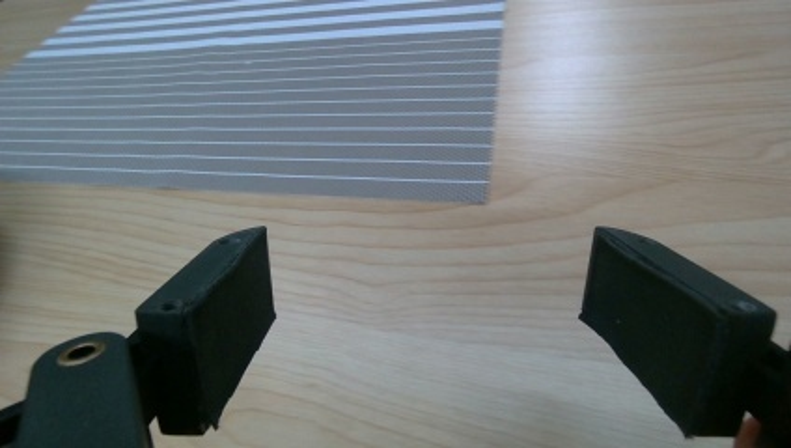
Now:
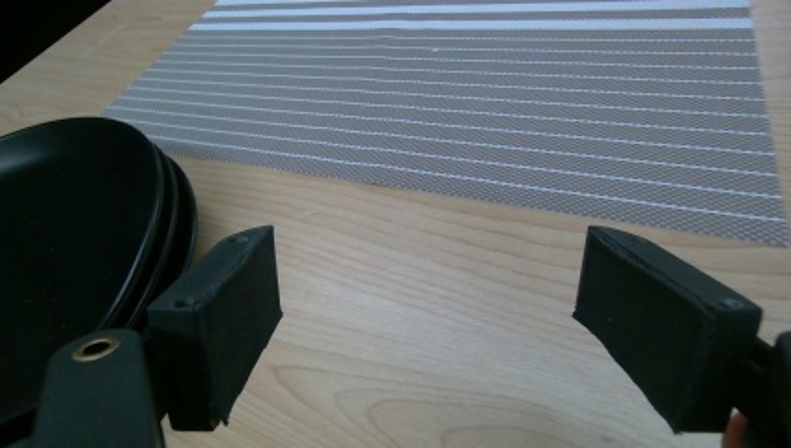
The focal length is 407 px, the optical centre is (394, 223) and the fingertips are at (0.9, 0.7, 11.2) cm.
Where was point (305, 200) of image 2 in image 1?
[101, 210]
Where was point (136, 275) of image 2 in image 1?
out of view
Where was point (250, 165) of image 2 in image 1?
[55, 182]
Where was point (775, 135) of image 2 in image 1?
[499, 113]
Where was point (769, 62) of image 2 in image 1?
[509, 55]
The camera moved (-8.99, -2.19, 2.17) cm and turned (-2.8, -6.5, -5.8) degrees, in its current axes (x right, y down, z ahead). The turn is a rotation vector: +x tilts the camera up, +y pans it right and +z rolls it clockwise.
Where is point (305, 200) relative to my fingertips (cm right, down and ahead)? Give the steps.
In image 1: (101, 210)
Lens distortion: small
Without the rotation = (101, 210) rotated by (2.8, 6.5, 5.8) degrees = (168, 166)
Shift in x = 168 - 305 = -137 px
Pixels from centre = 168 - 394 = -226 px
Depth = (focal length × move right - pixels from centre × move ahead) / shift = (407 × (-8.99) - (-226) × 2.17) / (-137) = (-3658.93 - (-490.42)) / (-137) = -3168.51 / (-137) = 23.1 cm
Right of the camera = (x - centre x) × depth / focal length = (305 - 394) × 23.1 / 407 = -5.1 cm
Down from the camera = (y - centre y) × depth / focal length = (200 - 223) × 23.1 / 407 = -1.3 cm
From the fingertips = (right, down, depth) - fingertips = (-5.1, -1.3, 23.1) - (0.9, 0.7, 11.2) = (-6.0, -2.0, 11.9) cm
If I closed now, would that point be between the fingertips? no
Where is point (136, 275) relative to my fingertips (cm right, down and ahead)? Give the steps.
In image 1: out of view, so can't triangulate
Depth ≈ 16.1 cm
Right of the camera = (x - centre x) × depth / focal length = (136 - 394) × 16.1 / 407 = -10.2 cm
Down from the camera = (y - centre y) × depth / focal length = (275 - 223) × 16.1 / 407 = 2.1 cm
From the fingertips = (right, down, depth) - fingertips = (-10.2, 2.1, 16.1) - (0.9, 0.7, 11.2) = (-11.1, 1.4, 4.9) cm
If I closed now, would that point be between the fingertips? no
